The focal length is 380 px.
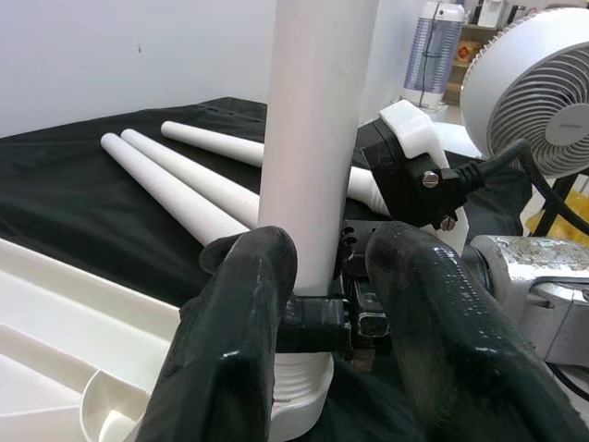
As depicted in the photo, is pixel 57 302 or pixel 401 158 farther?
pixel 57 302

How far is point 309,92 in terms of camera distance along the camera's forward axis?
0.486ft

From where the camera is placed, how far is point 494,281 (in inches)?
7.16

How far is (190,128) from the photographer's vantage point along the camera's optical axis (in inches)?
20.88

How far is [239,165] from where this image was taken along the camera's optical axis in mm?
493

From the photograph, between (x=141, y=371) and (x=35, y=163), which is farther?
(x=35, y=163)

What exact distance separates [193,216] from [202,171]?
8.8cm

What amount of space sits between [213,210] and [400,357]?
0.26 m

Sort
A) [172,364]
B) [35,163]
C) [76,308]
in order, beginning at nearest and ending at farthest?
[172,364] < [76,308] < [35,163]

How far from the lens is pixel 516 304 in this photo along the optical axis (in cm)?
17.5

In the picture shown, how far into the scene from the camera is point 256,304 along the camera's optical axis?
6.3 centimetres

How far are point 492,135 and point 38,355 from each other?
1.663 feet

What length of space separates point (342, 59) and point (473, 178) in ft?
0.27

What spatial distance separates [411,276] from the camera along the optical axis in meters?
0.07

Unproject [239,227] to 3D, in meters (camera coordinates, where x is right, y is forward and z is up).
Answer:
(-0.044, 0.300, -0.005)

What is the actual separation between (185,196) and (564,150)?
45.9cm

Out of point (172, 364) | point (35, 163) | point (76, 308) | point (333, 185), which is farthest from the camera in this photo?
point (35, 163)

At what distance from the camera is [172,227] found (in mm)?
364

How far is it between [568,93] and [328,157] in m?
0.40

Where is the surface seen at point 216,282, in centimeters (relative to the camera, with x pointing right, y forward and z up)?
(-1.4, 7.0, -1.1)

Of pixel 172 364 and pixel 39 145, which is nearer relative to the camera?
pixel 172 364

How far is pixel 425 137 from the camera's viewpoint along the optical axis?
164 millimetres

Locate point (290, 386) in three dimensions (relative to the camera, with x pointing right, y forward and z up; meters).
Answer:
(-0.002, 0.180, -0.079)
